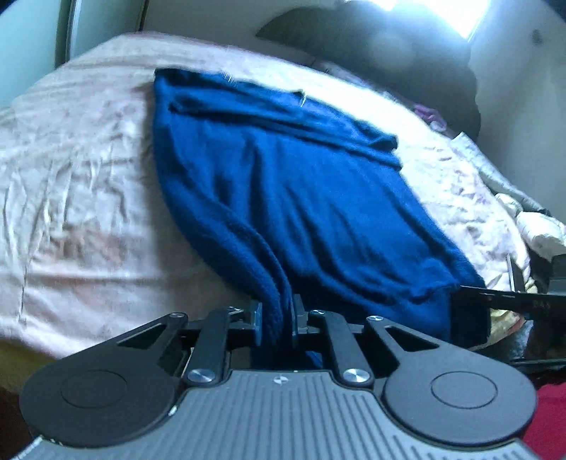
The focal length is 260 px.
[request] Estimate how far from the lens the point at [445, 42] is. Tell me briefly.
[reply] About 122.5 cm from the camera.
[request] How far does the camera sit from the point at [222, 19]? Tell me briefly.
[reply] 113.6 cm or so.
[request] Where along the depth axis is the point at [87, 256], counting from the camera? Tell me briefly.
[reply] Somewhere near 14.6 cm.
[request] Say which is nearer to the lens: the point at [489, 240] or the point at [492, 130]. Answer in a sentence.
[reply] It's the point at [489, 240].
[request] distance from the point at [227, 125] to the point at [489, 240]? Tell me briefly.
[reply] 54.2 cm or so.
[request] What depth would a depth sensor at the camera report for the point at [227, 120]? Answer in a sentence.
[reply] The point at [227, 120] sits about 32.2 cm away.
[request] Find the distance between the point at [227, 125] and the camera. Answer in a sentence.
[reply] That's 31.2 cm.
